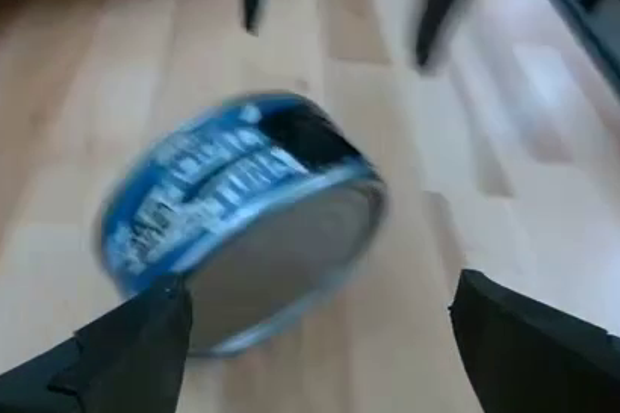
the tin at (x=239, y=217) offset from the jaw tips along pointing direction ... 0.8 centimetres
the tin at (x=239, y=217) lateral offset relative to the gripper ... Left by 1.8 centimetres
up-down alignment to the tin at (x=239, y=217), tool frame ... Up by 1.6 centimetres
